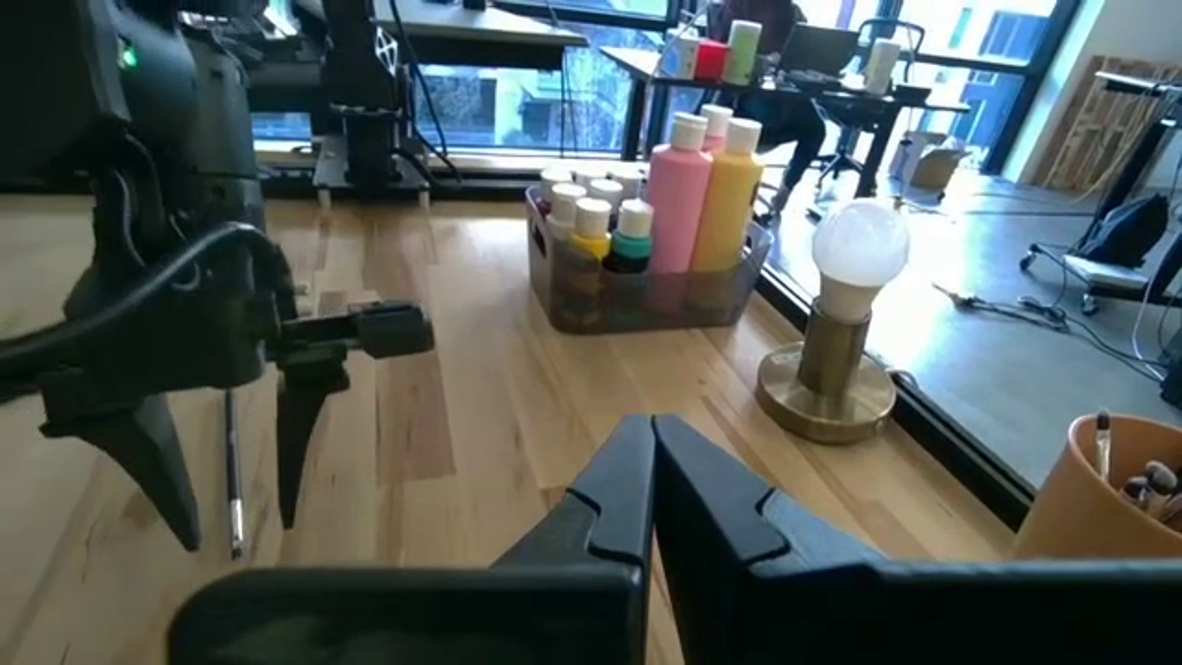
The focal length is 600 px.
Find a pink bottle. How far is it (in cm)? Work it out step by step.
Location: (678, 165)
Edge pixels: (659, 273), (690, 115)
Span in pixels = √((690 - 659)² + (273 - 115)²) = 161 px
Actual span ≈ 12.7 cm
Distance = focal length × actual span / span in pixels = 600 × 12.7 / 161 = 47.3 cm
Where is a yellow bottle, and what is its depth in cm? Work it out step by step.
Location: (735, 172)
Edge pixels: (714, 271), (747, 121)
Span in pixels = √((747 - 714)² + (271 - 121)²) = 154 px
Actual span ≈ 12.5 cm
Distance = focal length × actual span / span in pixels = 600 × 12.5 / 154 = 48.7 cm
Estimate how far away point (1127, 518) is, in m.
0.208
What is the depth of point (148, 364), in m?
0.208
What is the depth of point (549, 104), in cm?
338.2
